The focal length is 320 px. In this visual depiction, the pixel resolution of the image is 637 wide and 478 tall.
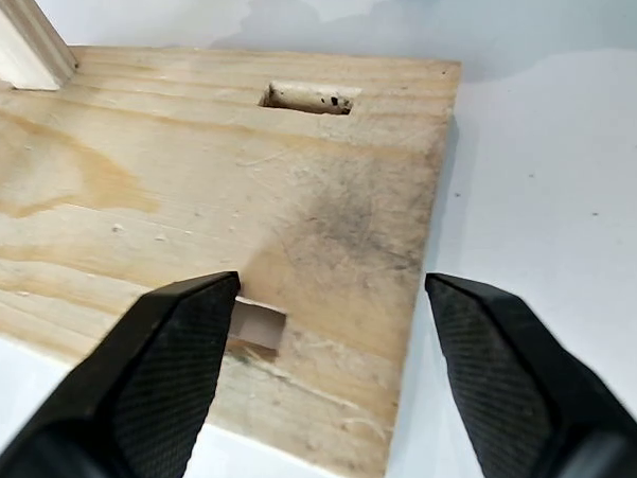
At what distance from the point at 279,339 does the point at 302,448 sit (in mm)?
28

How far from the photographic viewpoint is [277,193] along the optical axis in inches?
4.51

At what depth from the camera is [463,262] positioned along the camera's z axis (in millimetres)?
121

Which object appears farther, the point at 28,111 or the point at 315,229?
the point at 28,111

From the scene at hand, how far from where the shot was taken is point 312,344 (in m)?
0.089

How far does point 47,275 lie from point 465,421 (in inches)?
5.49

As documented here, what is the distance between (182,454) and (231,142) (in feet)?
0.343

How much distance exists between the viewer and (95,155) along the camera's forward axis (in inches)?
5.47

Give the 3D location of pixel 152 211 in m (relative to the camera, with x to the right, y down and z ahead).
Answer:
(-0.061, -0.010, 0.120)

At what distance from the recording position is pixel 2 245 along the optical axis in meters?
0.125

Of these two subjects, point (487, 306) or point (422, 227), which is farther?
point (422, 227)

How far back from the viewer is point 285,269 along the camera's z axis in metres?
0.100

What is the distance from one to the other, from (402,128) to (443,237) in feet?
0.147

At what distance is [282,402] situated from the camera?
0.274 ft

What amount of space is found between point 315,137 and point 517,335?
9.4 centimetres

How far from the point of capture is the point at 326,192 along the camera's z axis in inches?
4.35

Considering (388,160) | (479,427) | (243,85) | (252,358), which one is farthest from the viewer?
(243,85)

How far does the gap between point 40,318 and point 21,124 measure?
106 mm

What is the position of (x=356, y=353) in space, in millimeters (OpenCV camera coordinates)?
(10, 31, 85)

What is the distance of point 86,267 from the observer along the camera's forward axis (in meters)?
0.114

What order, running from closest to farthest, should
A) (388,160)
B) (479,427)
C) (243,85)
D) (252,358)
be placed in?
1. (479,427)
2. (252,358)
3. (388,160)
4. (243,85)

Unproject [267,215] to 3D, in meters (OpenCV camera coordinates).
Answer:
(-0.017, -0.008, 0.111)

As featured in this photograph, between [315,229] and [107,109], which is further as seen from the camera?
[107,109]
